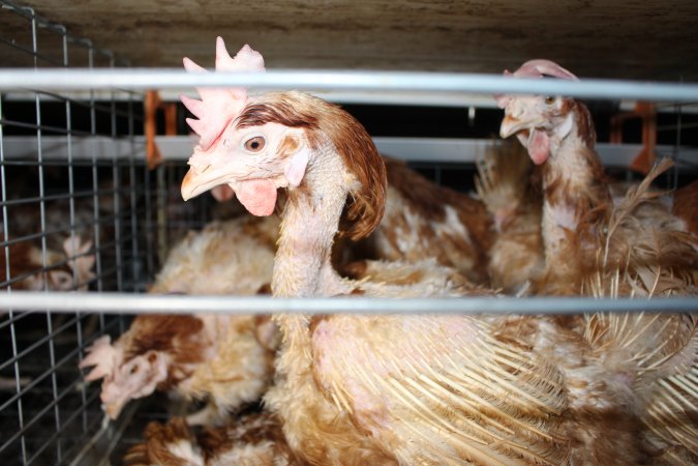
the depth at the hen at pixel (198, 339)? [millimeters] 468
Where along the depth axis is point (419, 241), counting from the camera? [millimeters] 525
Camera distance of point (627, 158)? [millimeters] 542
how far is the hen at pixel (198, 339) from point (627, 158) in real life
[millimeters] 365
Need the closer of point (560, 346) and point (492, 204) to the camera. point (560, 346)
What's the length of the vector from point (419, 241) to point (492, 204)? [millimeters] 89
